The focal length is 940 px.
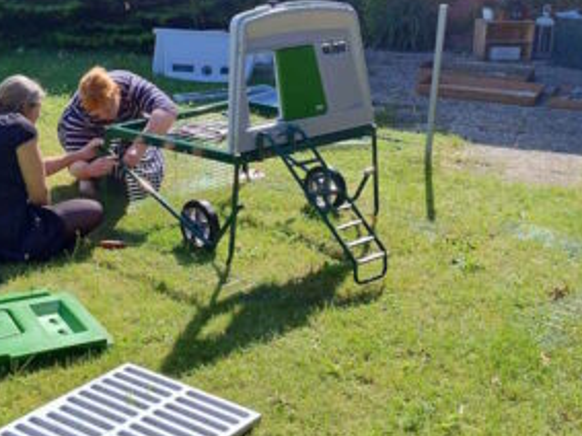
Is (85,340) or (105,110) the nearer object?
(85,340)

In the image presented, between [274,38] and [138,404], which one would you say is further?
[274,38]

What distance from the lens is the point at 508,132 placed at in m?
8.35

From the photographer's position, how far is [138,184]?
229 inches

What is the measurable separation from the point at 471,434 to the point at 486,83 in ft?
21.8

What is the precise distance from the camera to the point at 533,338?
4478mm

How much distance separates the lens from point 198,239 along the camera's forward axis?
533cm

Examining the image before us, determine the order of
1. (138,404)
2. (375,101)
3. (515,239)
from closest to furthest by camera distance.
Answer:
(138,404) → (515,239) → (375,101)

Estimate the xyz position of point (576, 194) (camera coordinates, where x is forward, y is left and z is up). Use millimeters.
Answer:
(6641, -1962, 167)

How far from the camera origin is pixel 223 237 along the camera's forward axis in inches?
218

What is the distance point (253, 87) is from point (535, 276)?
354 centimetres

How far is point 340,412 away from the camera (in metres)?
3.82

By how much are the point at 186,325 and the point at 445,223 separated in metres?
2.12

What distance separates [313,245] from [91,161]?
1.54m

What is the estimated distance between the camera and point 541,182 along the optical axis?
6972mm

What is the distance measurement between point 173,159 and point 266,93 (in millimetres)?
1132

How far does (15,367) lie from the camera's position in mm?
4000

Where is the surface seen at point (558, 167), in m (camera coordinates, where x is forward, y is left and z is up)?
(7.37, -2.04, 0.39)

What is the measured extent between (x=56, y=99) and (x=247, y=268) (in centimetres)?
438

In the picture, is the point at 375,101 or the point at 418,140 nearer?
the point at 418,140

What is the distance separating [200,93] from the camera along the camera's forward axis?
893cm

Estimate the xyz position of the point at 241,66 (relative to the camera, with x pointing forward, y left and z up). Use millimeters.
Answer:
(4812, 257, 781)

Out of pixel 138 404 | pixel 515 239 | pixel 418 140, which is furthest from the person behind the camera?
pixel 418 140
